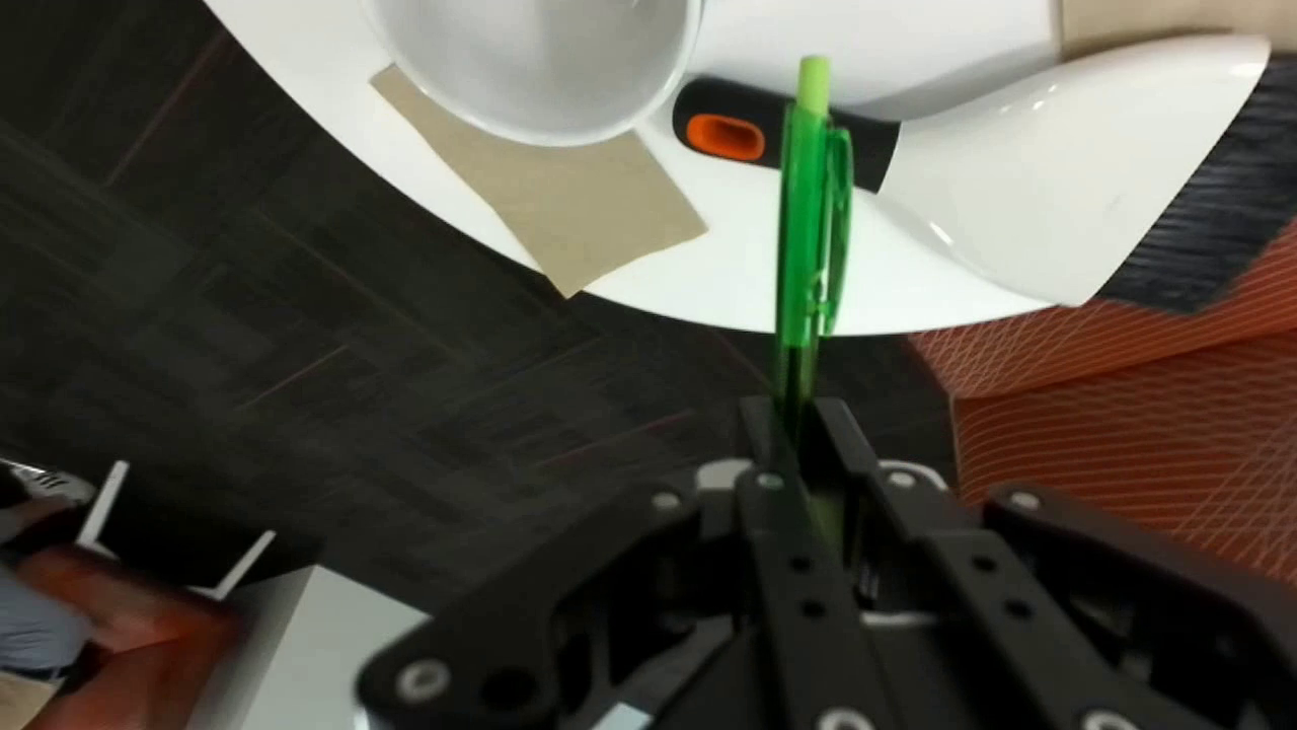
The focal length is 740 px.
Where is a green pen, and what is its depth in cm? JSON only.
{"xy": [798, 312], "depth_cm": 15.4}
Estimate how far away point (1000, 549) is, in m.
0.100
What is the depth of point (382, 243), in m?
1.579
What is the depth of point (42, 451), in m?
2.824
